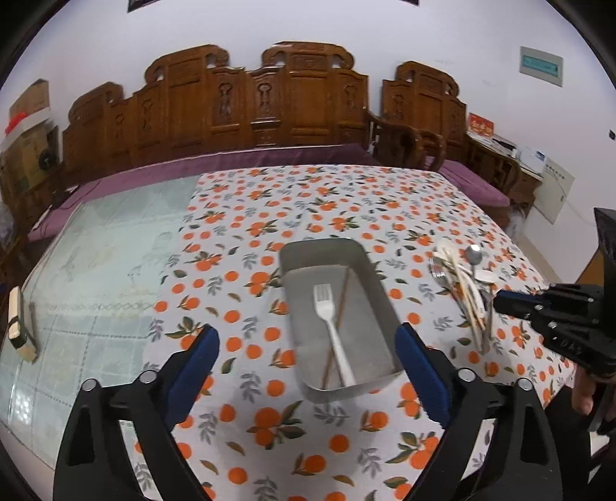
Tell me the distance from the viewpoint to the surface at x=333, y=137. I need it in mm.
1216 millimeters

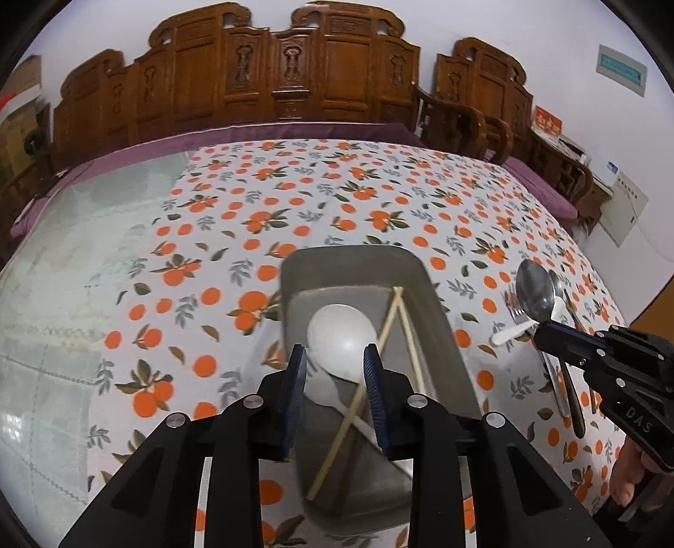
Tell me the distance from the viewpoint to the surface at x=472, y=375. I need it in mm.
207 millimeters

